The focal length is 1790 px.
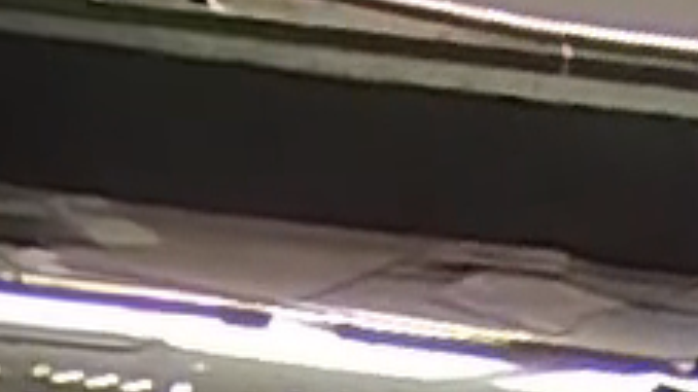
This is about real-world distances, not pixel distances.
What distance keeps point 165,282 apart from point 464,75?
0.523 metres

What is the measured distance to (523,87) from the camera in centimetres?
251.7

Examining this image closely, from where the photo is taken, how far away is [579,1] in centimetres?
215.6

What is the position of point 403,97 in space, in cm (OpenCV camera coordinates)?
(7.9, -14.4, 261.0)

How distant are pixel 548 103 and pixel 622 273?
34.7cm

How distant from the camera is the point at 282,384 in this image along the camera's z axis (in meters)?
2.210

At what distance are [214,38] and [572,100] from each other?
0.521m

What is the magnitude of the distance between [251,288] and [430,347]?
0.995ft

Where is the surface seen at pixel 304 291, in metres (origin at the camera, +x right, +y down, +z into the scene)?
(-0.066, 0.142, 2.658)

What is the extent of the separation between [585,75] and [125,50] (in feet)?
2.282

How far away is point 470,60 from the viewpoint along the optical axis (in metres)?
2.497

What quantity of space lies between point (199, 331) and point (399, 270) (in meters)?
0.470

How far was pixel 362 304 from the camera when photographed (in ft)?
8.436

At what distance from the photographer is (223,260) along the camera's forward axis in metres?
2.761

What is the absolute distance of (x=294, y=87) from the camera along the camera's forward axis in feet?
8.962

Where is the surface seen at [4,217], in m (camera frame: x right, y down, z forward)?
(-0.540, 0.035, 2.851)

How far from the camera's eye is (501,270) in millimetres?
2772

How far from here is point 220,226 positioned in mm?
2984
